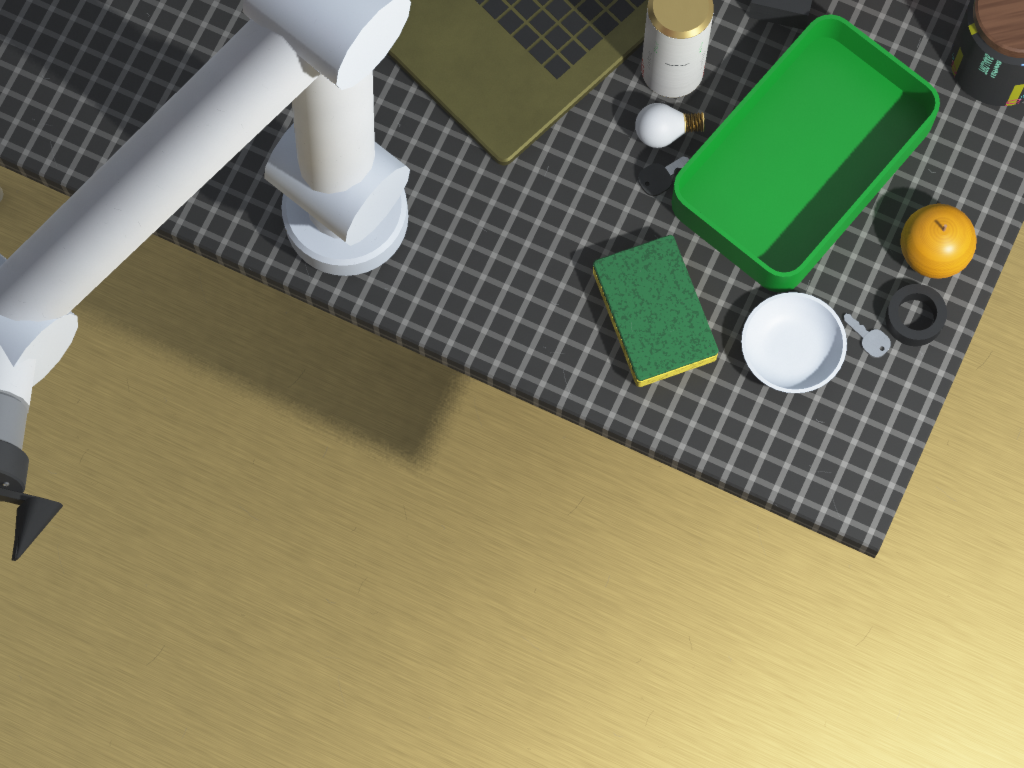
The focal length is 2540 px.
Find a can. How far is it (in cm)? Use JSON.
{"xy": [676, 45], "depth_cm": 204.2}
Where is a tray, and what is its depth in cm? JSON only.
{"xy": [804, 153], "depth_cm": 213.6}
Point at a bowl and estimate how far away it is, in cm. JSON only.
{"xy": [794, 342], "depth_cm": 209.1}
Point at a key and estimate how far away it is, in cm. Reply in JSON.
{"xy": [869, 338], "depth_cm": 209.2}
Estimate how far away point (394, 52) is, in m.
2.154
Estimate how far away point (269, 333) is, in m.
2.979
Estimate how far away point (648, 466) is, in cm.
293.1
